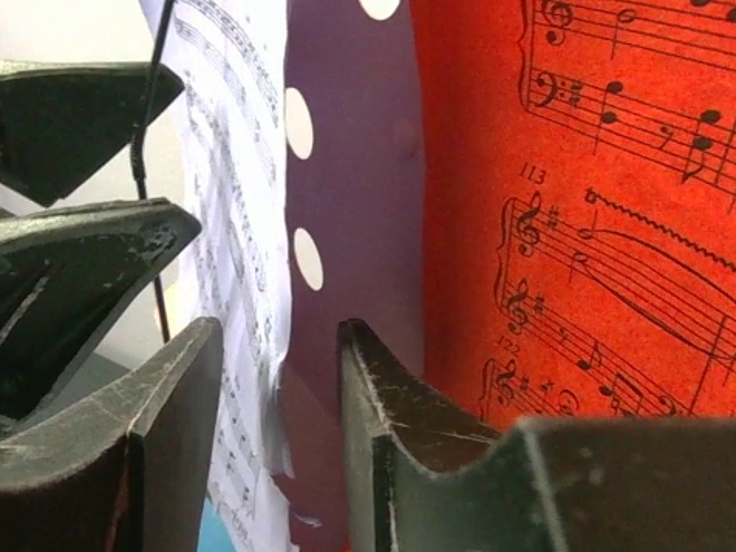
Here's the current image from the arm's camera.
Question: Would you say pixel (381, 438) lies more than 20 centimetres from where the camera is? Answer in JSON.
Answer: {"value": false}

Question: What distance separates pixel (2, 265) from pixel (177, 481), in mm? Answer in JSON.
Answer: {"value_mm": 103}

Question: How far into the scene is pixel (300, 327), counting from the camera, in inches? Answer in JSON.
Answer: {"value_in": 6}

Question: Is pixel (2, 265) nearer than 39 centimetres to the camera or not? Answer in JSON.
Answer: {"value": true}

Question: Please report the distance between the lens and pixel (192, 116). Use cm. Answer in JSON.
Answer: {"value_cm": 20}

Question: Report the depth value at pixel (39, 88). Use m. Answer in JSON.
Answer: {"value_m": 0.21}

